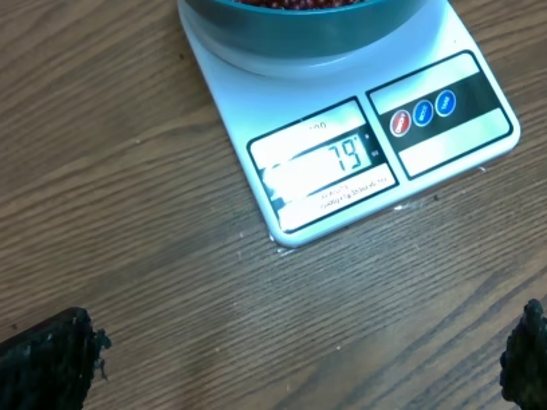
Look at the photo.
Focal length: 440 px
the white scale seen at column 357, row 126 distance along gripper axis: 15.9cm
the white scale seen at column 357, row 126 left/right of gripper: right
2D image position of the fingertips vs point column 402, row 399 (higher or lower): higher
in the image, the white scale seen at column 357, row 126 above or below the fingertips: above
